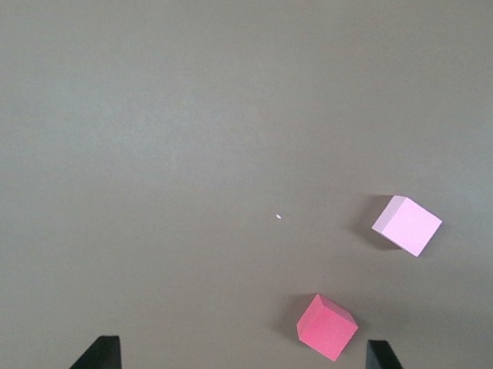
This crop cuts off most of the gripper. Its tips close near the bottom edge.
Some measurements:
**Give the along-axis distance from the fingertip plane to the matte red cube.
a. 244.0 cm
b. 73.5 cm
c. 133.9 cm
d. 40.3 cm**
d

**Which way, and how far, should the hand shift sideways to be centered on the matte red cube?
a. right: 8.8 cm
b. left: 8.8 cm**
a

